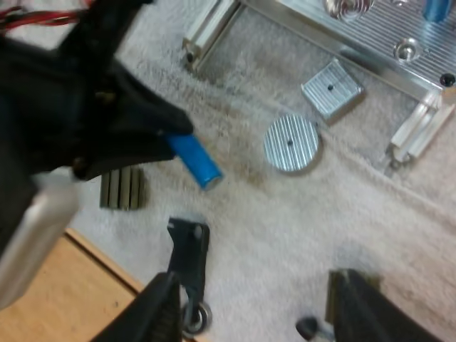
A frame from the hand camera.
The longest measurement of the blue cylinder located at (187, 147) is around 4 cm.
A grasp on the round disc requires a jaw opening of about 5 cm.
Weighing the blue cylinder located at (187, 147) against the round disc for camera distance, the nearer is the blue cylinder.
